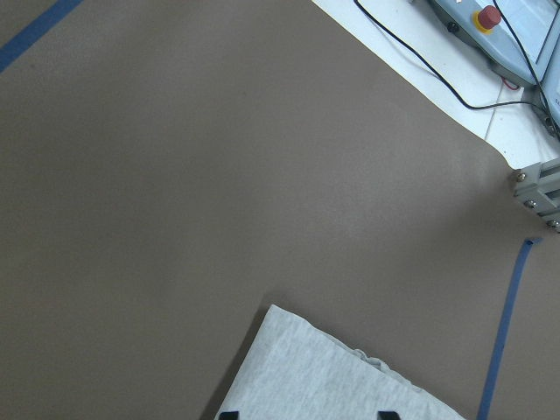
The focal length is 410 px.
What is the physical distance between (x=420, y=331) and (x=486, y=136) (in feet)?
1.193

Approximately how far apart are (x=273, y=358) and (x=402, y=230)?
0.142 m

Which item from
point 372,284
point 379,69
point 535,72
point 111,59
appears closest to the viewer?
point 111,59

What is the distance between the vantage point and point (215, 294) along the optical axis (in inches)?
9.76

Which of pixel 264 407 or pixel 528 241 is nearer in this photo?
pixel 264 407

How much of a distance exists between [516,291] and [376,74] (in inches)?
8.74

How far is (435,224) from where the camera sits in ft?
1.091

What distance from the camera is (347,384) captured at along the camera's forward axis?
0.266 meters

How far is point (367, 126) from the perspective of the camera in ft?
1.085

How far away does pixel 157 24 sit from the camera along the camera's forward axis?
278mm

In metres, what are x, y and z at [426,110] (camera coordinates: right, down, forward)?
(0.130, -0.091, 0.362)

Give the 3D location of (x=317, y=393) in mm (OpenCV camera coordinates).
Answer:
(23, 114, 257)

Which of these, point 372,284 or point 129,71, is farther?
point 372,284

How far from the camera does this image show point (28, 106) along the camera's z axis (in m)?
0.232

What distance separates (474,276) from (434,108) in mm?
151

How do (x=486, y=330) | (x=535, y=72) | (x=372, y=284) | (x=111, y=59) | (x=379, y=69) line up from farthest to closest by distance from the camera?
(x=535, y=72) → (x=379, y=69) → (x=486, y=330) → (x=372, y=284) → (x=111, y=59)

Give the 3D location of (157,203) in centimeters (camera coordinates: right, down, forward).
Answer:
(-7.4, -0.5, 24.8)

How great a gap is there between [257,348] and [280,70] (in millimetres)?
201

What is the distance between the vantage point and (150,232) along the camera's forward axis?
242 millimetres

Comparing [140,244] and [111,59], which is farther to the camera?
[111,59]

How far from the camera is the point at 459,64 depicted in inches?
22.35

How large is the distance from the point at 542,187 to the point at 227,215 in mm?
277

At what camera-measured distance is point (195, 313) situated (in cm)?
24.0
